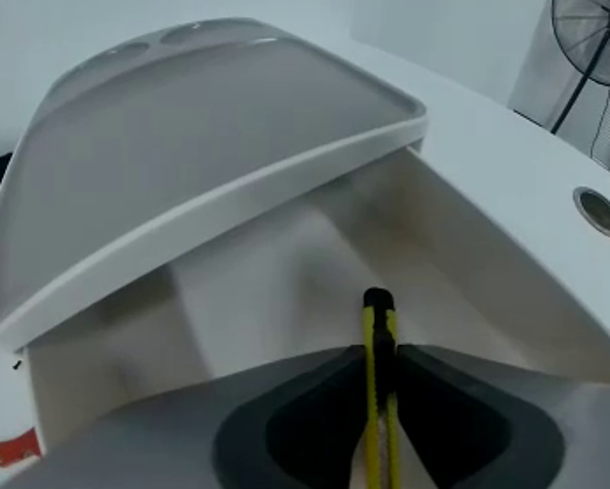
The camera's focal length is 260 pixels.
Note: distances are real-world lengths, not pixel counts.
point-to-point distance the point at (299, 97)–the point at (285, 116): 2.0 centimetres
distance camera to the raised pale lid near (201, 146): 9.7 centimetres
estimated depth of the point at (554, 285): 7.7 centimetres
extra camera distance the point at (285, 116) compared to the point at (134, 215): 3.0 centimetres
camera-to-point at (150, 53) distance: 16.6 centimetres
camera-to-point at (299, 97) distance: 11.8 centimetres
